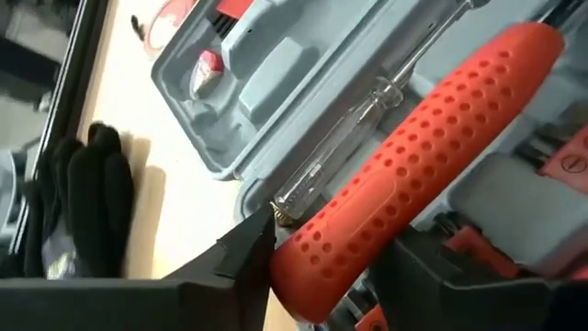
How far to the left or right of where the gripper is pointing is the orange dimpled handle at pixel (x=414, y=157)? Measured left/right from the fingertips, the orange dimpled handle at pixel (x=414, y=157) sits 22 mm right.
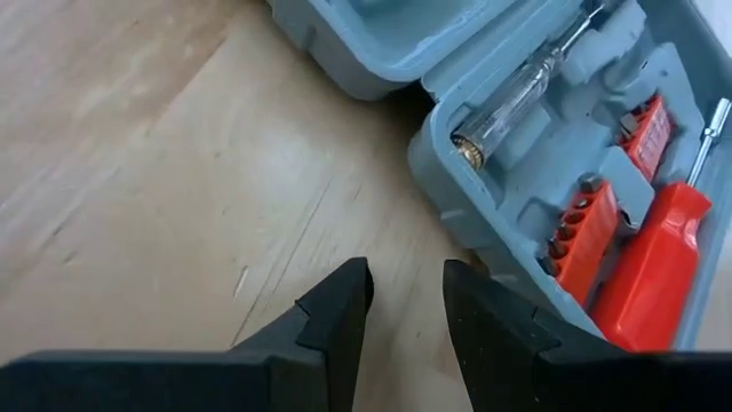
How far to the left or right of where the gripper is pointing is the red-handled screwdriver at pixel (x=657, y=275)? Measured left/right from the fingertips, the red-handled screwdriver at pixel (x=657, y=275) sits 87 mm right.
